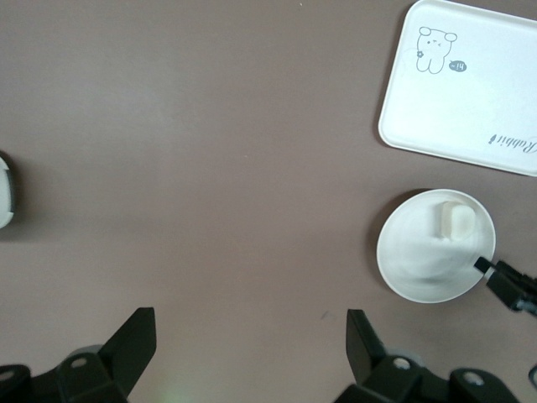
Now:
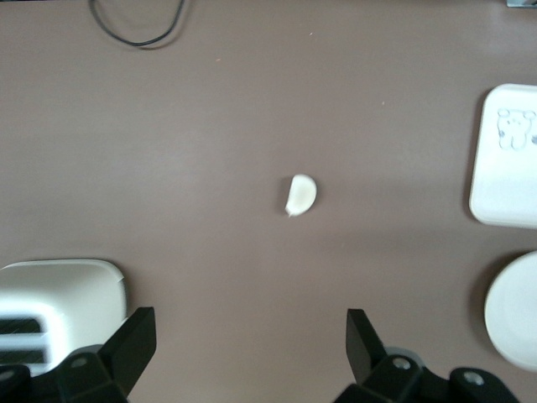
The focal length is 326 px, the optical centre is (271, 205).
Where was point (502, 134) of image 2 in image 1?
[420, 55]
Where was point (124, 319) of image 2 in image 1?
[9, 213]
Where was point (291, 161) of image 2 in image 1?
[197, 60]
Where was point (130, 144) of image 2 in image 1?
[16, 19]
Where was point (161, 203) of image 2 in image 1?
[54, 92]
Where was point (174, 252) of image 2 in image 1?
[67, 148]
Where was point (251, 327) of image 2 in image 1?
[146, 234]
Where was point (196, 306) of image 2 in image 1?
[90, 207]
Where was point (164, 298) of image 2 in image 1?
[56, 196]
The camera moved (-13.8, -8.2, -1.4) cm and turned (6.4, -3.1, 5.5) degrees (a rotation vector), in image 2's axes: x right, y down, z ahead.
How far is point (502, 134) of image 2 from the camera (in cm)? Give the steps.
Match in image 1: (420, 55)
Lens distortion: small
Corrected for the turn = (420, 55) rotated by (-6.4, 3.1, -5.5) degrees = (421, 80)
Parallax in x = 421 − 502 = -81 px
Pixels from centre = 421 − 271 = 150 px
Depth = (focal length × move right − pixels from centre × move ahead) / parallax = (326 × (-13.8) − 150 × (-1.4)) / (-81) = (-4498.8 − (-210)) / (-81) = -4288.8 / (-81) = 52.9 cm
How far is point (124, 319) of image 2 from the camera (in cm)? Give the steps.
Match in image 1: (9, 213)
Lens distortion: small
Corrected for the turn = (9, 213) rotated by (-6.4, 3.1, -5.5) degrees = (37, 272)
Parallax in x = 37 − 124 = -87 px
Pixels from centre = 37 − 271 = -234 px
Depth = (focal length × move right − pixels from centre × move ahead) / parallax = (326 × (-13.8) − (-234) × (-1.4)) / (-87) = (-4498.8 − 327.6) / (-87) = -4826.4 / (-87) = 55.5 cm
